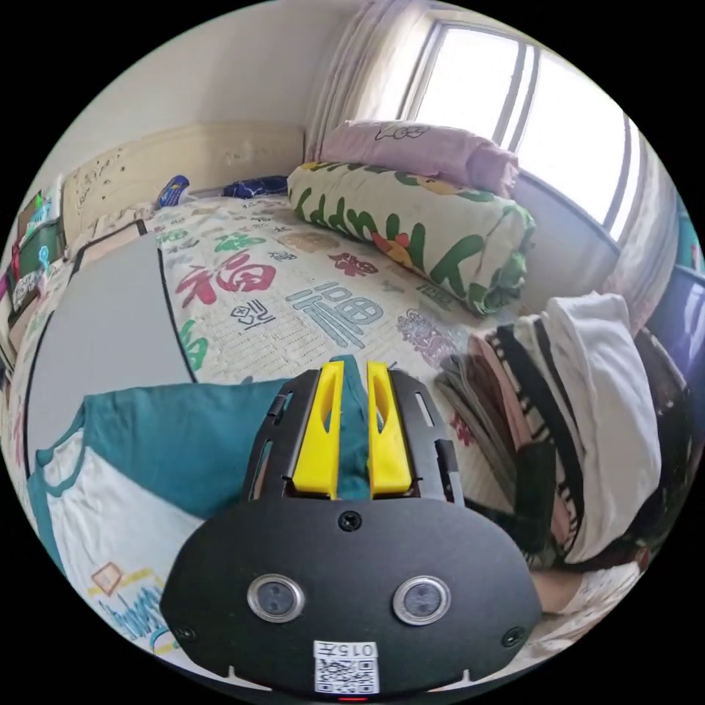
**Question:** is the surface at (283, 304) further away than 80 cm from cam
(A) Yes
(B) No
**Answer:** B

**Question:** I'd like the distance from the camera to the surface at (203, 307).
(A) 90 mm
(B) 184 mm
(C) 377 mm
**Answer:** C

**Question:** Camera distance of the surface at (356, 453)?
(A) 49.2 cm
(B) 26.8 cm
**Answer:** B

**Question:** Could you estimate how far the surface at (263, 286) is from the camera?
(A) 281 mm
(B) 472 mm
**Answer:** B

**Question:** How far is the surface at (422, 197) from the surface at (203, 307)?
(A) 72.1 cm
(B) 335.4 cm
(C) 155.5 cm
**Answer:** A

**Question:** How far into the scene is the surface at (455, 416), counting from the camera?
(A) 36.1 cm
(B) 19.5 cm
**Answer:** A

